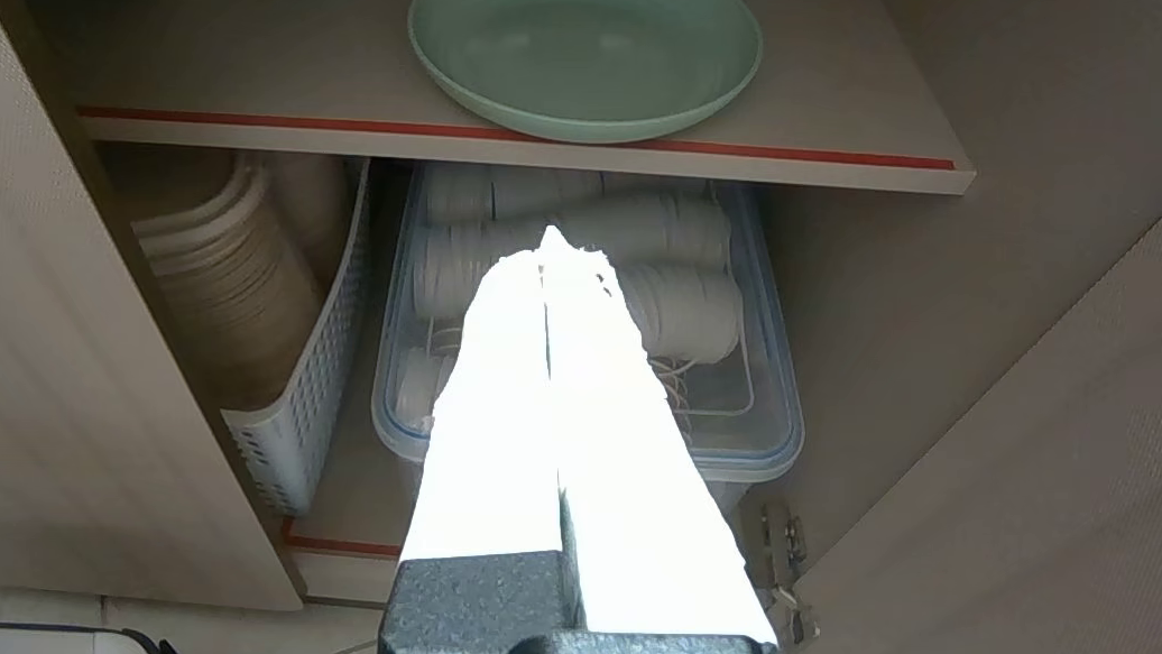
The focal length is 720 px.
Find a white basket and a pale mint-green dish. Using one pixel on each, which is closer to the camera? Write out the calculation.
White basket: pixel (283, 431), depth: about 55.9 cm
Pale mint-green dish: pixel (587, 40), depth: about 43.8 cm
Depths: 43.8 < 55.9
Closer: pale mint-green dish
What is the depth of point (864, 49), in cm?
44.2
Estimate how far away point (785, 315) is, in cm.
59.6
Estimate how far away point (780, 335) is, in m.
0.559
